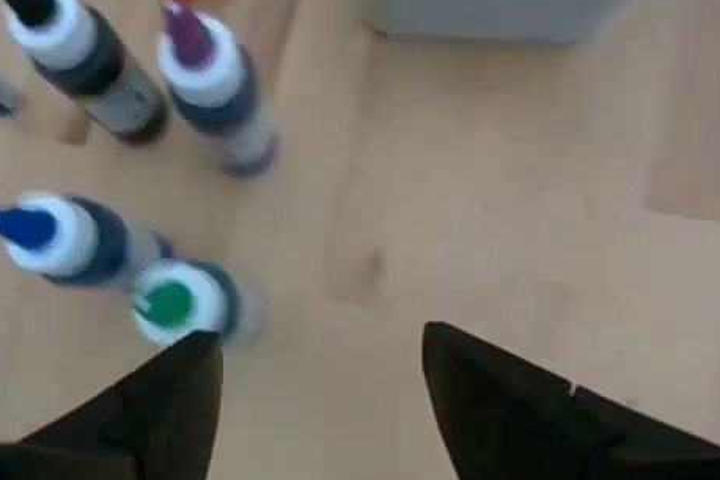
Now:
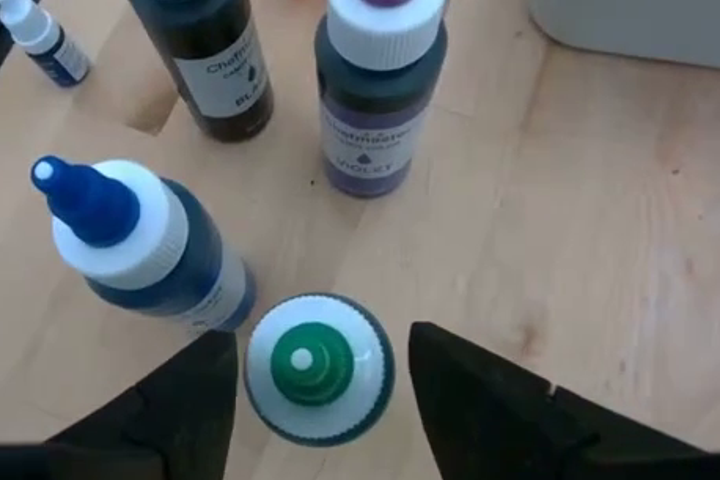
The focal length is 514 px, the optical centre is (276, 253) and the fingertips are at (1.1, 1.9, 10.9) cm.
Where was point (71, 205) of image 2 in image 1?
[11, 233]
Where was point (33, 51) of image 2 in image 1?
out of view
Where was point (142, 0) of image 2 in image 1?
[44, 70]
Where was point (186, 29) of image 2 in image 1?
[79, 84]
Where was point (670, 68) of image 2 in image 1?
[472, 44]
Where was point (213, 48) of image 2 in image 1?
[102, 88]
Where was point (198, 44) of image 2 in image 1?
[91, 88]
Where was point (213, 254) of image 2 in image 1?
[121, 241]
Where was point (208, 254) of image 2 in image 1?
[118, 241]
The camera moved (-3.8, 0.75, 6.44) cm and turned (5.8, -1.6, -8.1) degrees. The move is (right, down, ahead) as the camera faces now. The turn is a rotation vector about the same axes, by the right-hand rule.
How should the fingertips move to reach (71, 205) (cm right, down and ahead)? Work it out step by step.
In image 1: (11, 233)
Lens distortion: small
With the camera's turn undone = (11, 233) rotated by (-5.8, 1.6, 8.1) degrees = (31, 249)
Disparity in y = 249 - 205 = 44 px
Pixels from centre = 249 - 253 = -4 px
Depth = (focal length · move down - pixels from centre · move ahead) / disparity = (514 · 0.75 - (-4) · 6.44) / 44 = (385.5 - (-25.76)) / 44 = 411.26 / 44 = 9.3 cm
Right of the camera = (x - centre x) · depth / focal length = (71 - 276) · 9.3 / 514 = -3.7 cm
Down from the camera = (y - centre y) · depth / focal length = (205 - 253) · 9.3 / 514 = -0.9 cm
Offset = (right, down, depth) - fingertips = (-3.7, -0.9, 9.3) - (1.1, 1.9, 10.9) = (-4.8, -2.8, -1.6) cm
Between the fingers? no
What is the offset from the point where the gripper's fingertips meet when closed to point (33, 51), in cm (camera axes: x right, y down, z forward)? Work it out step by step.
In image 1: out of view, so can't triangulate
Depth ≈ 20.8 cm
Right of the camera = (x - centre x) · depth / focal length = (33 - 276) · 20.8 / 514 = -9.8 cm
Down from the camera = (y - centre y) · depth / focal length = (51 - 253) · 20.8 / 514 = -8.2 cm
Offset = (right, down, depth) - fingertips = (-9.8, -8.2, 20.8) - (1.1, 1.9, 10.9) = (-10.9, -10.1, 9.9) cm
Between the fingers? no
